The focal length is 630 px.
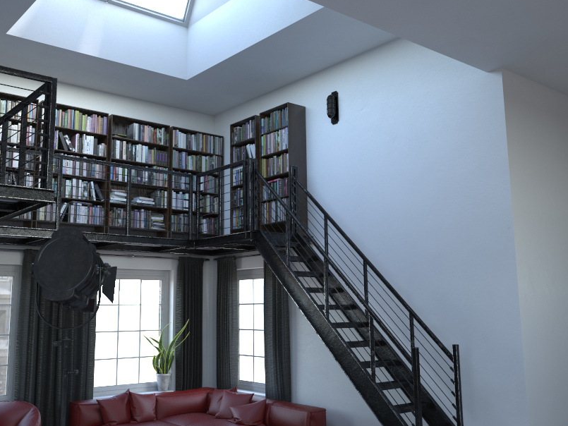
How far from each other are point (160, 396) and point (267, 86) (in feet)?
13.7

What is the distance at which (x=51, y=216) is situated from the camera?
23.8ft

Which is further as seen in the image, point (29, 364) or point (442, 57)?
point (29, 364)

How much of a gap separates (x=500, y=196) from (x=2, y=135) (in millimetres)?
4410

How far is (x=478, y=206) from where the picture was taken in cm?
584

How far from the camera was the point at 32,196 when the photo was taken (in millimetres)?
4270

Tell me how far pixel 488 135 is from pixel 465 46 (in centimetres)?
94

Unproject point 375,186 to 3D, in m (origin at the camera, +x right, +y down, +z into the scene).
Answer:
(0.99, -0.29, 6.80)

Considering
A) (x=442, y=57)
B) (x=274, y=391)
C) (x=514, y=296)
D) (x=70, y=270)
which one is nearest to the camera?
(x=70, y=270)

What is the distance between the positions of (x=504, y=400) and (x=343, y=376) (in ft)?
6.20

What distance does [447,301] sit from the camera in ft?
19.7

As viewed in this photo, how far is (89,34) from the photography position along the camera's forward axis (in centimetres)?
699

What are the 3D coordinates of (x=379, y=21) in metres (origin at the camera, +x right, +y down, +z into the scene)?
(0.73, -1.46, 4.78)

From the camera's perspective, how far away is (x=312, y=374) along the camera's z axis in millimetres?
7271

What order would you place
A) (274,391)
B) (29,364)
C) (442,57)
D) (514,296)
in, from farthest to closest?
(274,391) > (29,364) > (442,57) > (514,296)

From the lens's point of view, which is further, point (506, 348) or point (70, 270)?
point (506, 348)

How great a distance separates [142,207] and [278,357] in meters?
2.60

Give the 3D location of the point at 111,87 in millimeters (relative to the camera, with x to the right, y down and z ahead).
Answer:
(-2243, -1632, 8026)

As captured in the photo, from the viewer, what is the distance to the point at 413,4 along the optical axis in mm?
4522

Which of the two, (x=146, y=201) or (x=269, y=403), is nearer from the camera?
(x=269, y=403)

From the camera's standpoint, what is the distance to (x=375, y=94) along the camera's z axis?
272 inches

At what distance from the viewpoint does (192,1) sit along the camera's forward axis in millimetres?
7575

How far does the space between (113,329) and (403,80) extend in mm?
4727
